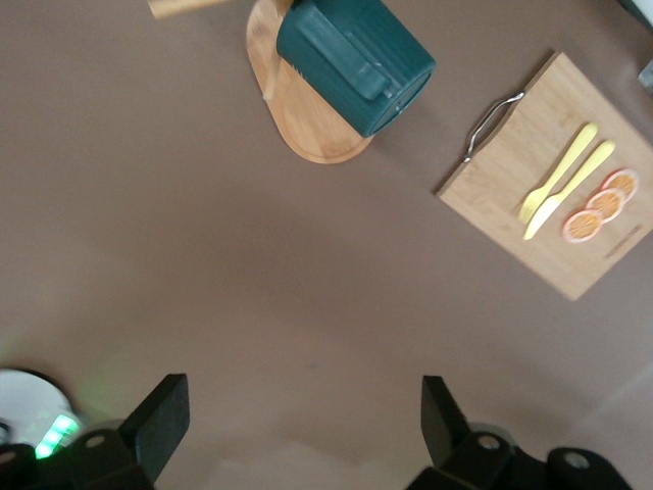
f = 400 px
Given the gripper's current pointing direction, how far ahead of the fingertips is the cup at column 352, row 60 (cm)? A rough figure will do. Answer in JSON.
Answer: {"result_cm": 11}
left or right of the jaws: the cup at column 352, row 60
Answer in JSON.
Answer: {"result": "right"}
